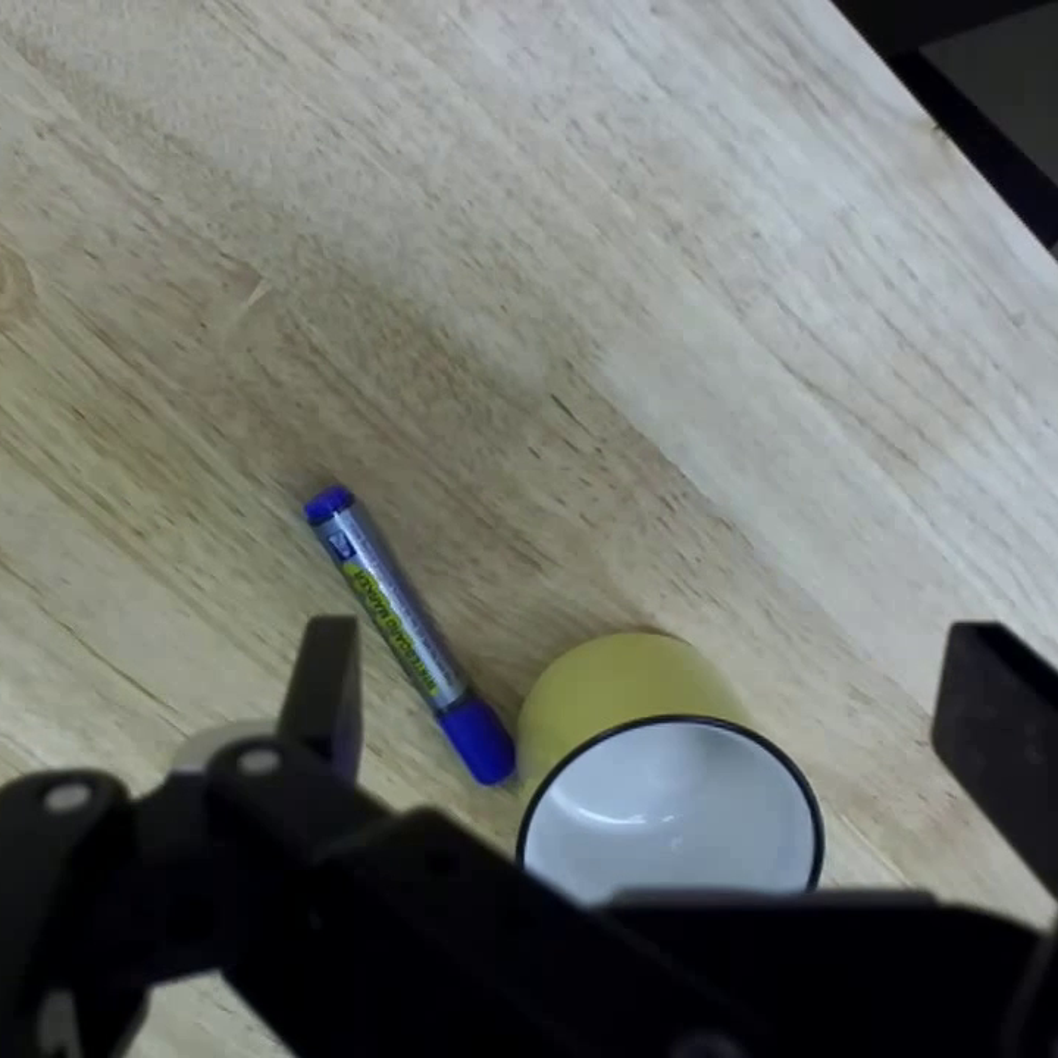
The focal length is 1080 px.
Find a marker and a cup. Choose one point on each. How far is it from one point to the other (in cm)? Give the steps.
Marker: pixel (334, 512), depth ≈ 37.4 cm
Cup: pixel (673, 805), depth ≈ 37.1 cm
Offset across the image ≈ 15.5 cm
Depth offset = 37.4 − 37.1 = 0.3 cm
Distance = √(offset across the image² + depth offset²) = √(15.5² + 0.3²) = 15.5 cm
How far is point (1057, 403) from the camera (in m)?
0.38
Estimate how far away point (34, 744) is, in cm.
41.8
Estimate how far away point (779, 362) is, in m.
0.38
